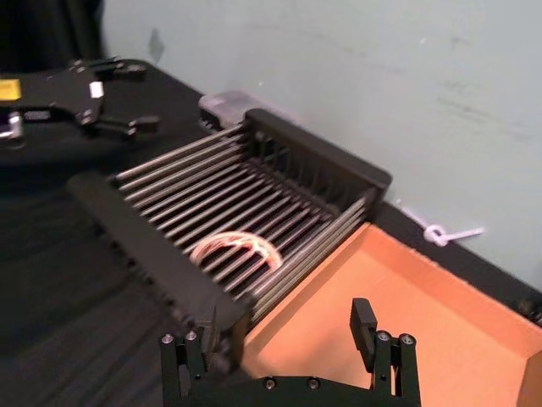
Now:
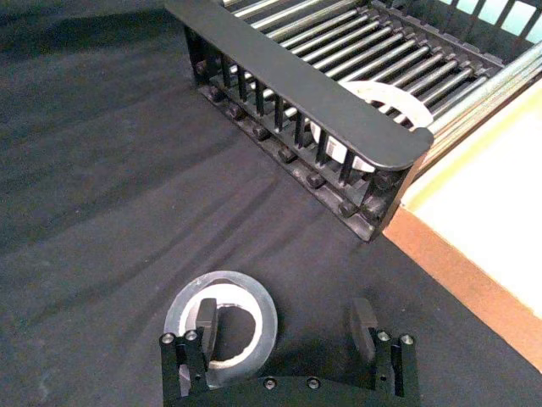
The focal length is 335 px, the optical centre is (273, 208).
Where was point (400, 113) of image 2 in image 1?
[260, 257]
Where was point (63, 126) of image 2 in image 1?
out of view
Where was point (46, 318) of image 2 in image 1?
out of view
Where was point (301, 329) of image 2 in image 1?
out of view
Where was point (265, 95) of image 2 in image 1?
hidden
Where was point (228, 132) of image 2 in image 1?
[120, 277]
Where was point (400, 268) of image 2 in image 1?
hidden
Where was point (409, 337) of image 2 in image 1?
on the gripper
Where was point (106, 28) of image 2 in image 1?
[19, 176]
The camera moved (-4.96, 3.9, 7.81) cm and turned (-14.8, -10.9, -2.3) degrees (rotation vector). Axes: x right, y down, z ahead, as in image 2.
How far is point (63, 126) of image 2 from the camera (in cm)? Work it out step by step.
In image 1: out of view, so can't triangulate
Depth by eye ≈ 29.4 cm
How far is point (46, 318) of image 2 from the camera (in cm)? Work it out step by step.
In image 1: out of view, so can't triangulate
Depth by eye ≈ 20.1 cm
